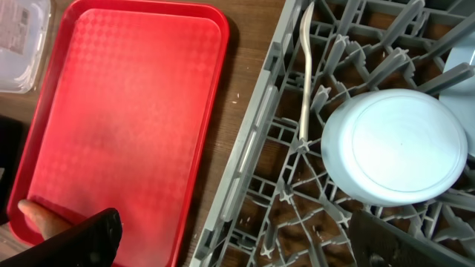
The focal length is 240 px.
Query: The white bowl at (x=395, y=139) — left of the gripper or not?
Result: no
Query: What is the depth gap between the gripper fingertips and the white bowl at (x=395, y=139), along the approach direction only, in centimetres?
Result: 11.1 cm
